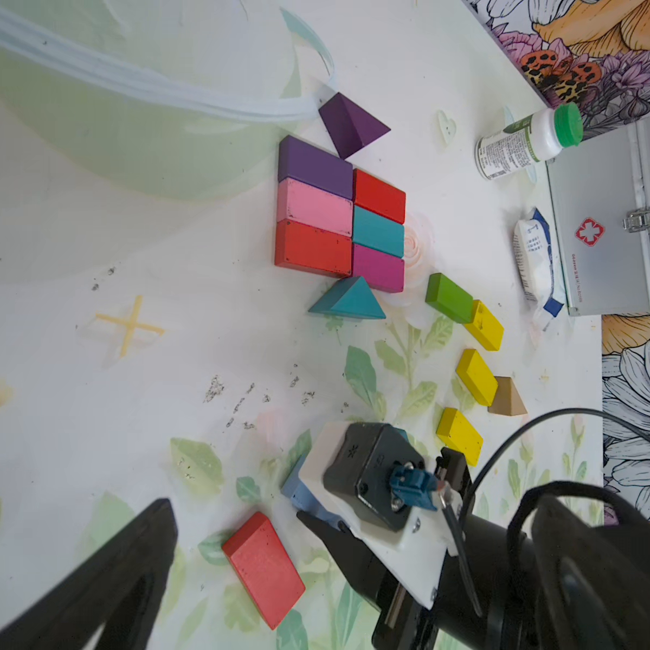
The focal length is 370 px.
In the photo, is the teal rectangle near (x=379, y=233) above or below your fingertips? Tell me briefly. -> In the photo, the teal rectangle near (x=379, y=233) is above the fingertips.
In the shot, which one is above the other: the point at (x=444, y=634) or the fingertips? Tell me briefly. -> In the shot, the fingertips are above the point at (x=444, y=634).
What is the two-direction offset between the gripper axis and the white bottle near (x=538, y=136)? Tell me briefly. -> 19.5 cm right and 7.1 cm up.
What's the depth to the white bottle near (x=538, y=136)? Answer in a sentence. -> It's about 39.4 cm away.
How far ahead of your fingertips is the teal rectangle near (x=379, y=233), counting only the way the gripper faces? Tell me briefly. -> About 25.0 cm, forward only.
